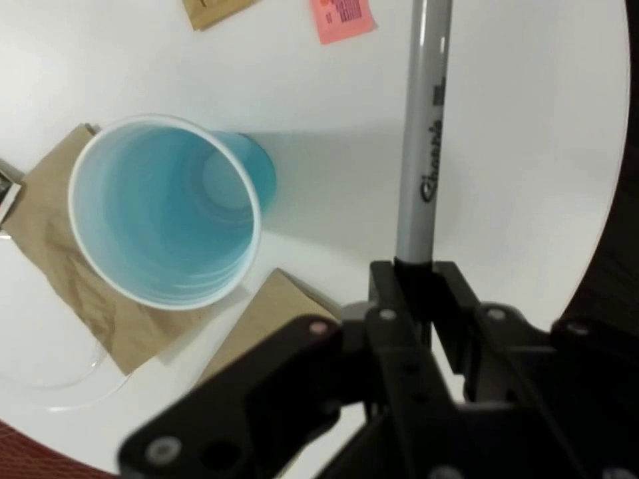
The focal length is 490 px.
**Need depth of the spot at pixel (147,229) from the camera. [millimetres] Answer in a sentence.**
The range from the camera to the spot at pixel (147,229) is 282 millimetres.

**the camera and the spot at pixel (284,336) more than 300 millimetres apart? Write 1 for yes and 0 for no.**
0

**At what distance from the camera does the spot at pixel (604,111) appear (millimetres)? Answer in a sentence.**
The distance between the lens and the spot at pixel (604,111) is 306 millimetres.

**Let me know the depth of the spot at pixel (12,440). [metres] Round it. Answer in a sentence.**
The spot at pixel (12,440) appears at a camera distance of 0.85 metres.

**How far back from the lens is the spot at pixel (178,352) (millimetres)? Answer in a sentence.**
From the lens, the spot at pixel (178,352) is about 394 millimetres away.

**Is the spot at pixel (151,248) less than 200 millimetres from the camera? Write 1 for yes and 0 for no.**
0

